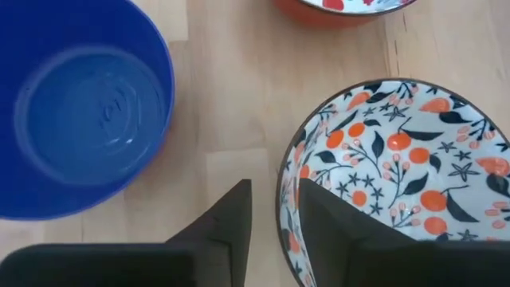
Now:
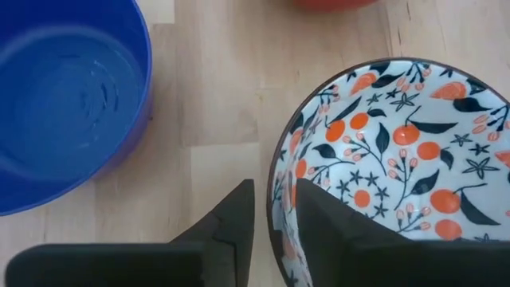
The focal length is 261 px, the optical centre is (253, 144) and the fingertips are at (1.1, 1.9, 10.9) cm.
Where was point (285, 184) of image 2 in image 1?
[290, 189]
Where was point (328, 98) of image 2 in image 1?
[327, 115]
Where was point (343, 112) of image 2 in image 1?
[341, 123]
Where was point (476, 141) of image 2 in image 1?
[460, 148]
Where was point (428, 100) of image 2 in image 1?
[417, 113]
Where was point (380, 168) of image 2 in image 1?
[376, 171]
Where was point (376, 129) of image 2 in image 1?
[372, 136]
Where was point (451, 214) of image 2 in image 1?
[438, 212]
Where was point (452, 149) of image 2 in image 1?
[439, 155]
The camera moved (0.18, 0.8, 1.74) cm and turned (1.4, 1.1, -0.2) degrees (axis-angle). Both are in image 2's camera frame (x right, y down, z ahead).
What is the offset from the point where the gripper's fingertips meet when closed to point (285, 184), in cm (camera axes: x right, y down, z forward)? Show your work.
In image 1: (290, 189)
Lens distortion: small
Without the rotation = (290, 189) rotated by (-1.4, -1.1, 0.2) degrees = (285, 196)
Disparity in y = 196 - 184 = 12 px
Pixels from centre = 196 - 144 = 52 px
Depth = (focal length * move down - pixels from centre * move ahead) / disparity = (261 * 0.8 - 52 * 1.74) / 12 = (208.8 - 90.48) / 12 = 118.32 / 12 = 9.9 cm
Right of the camera = (x - centre x) * depth / focal length = (285 - 253) * 9.9 / 261 = 1.2 cm
Down from the camera = (y - centre y) * depth / focal length = (184 - 144) * 9.9 / 261 = 1.5 cm
From the fingertips = (right, down, depth) - fingertips = (1.2, 1.5, 9.9) - (1.1, 1.9, 10.9) = (0.1, -0.4, -1.0) cm
Between the fingers? yes
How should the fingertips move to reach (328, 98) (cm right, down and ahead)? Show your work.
In image 1: (327, 115)
Lens distortion: small
Without the rotation = (327, 115) rotated by (-1.4, -1.1, 0.2) degrees = (322, 122)
Disparity in y = 122 - 98 = 24 px
Pixels from centre = 122 - 144 = -22 px
Depth = (focal length * move down - pixels from centre * move ahead) / disparity = (261 * 0.8 - (-22) * 1.74) / 24 = (208.8 - (-38.28)) / 24 = 247.08 / 24 = 10.3 cm
Right of the camera = (x - centre x) * depth / focal length = (328 - 253) * 10.3 / 261 = 3.0 cm
Down from the camera = (y - centre y) * depth / focal length = (98 - 144) * 10.3 / 261 = -1.8 cm
From the fingertips = (right, down, depth) - fingertips = (3.0, -1.8, 10.3) - (1.1, 1.9, 10.9) = (1.9, -3.7, -0.6) cm
Between the fingers? no
